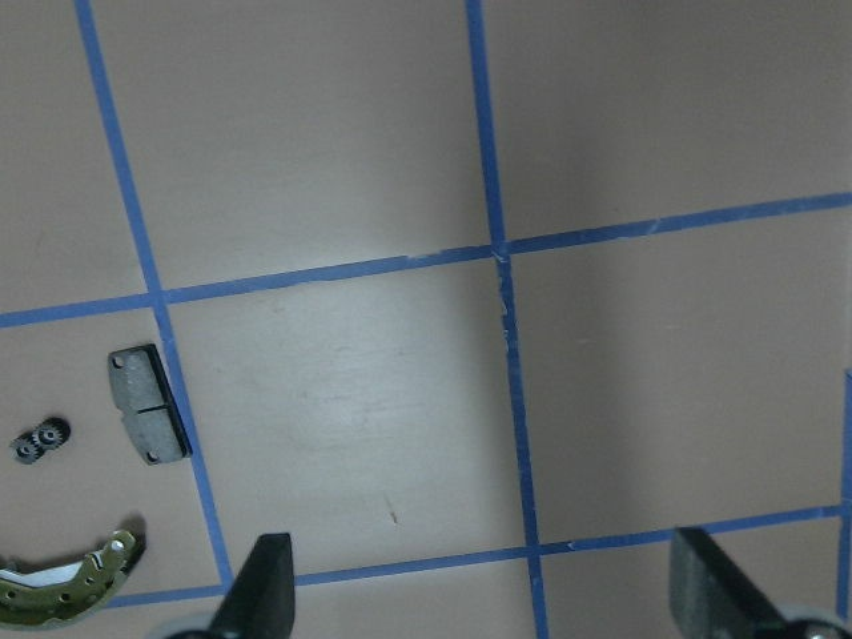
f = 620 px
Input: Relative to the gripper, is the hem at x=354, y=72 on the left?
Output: This photo doesn't show any hem.
